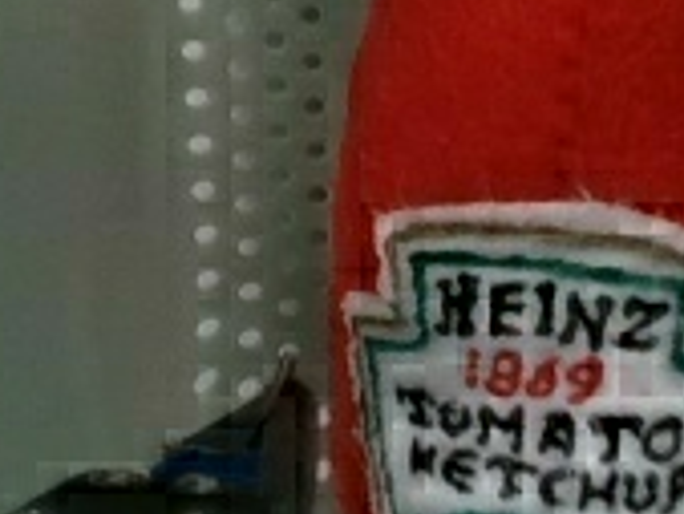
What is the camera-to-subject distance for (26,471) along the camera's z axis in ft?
0.67

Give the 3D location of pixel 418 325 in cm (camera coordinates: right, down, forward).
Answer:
(1.0, 0.9, 16.2)

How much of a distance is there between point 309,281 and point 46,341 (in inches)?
1.71

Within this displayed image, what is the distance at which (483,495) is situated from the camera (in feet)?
0.53

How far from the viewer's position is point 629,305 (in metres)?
0.16

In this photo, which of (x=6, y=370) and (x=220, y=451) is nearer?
(x=220, y=451)

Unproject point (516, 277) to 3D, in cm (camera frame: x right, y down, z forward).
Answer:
(2.2, 0.3, 15.7)

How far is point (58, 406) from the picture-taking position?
0.667 feet

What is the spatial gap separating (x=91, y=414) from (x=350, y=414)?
0.174 feet

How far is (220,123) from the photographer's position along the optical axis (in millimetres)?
201

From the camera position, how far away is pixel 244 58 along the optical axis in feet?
0.66

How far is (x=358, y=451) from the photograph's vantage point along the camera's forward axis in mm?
171

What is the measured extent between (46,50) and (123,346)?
4.9 centimetres

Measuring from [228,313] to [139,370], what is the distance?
0.056ft

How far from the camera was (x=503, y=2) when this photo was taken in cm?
15.4

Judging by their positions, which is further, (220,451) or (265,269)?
(265,269)

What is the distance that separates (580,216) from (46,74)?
9.3cm

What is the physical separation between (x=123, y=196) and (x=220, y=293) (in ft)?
0.07

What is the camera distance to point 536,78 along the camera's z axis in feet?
0.50

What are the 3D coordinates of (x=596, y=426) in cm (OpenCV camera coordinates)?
(3.2, 2.1, 15.8)
